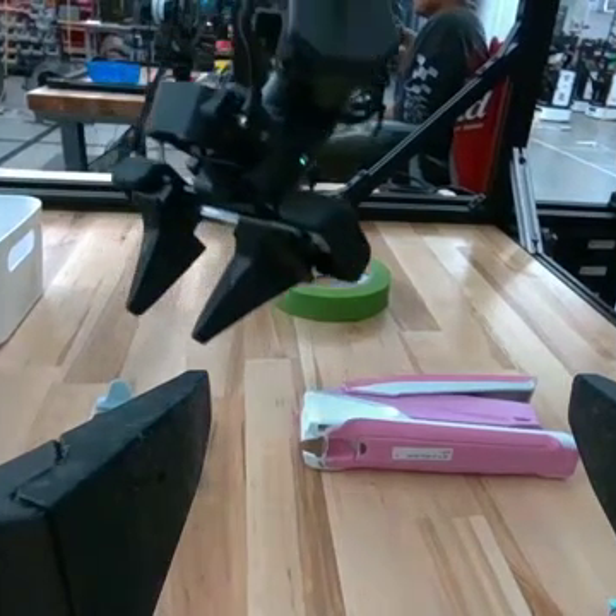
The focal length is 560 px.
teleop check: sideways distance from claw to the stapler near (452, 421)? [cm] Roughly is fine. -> right 5
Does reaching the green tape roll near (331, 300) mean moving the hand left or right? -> left
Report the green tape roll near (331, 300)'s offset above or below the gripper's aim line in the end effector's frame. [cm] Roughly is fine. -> down 10
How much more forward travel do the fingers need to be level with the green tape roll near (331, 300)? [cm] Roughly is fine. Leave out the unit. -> 38
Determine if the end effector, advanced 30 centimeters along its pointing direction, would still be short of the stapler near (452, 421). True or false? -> False.
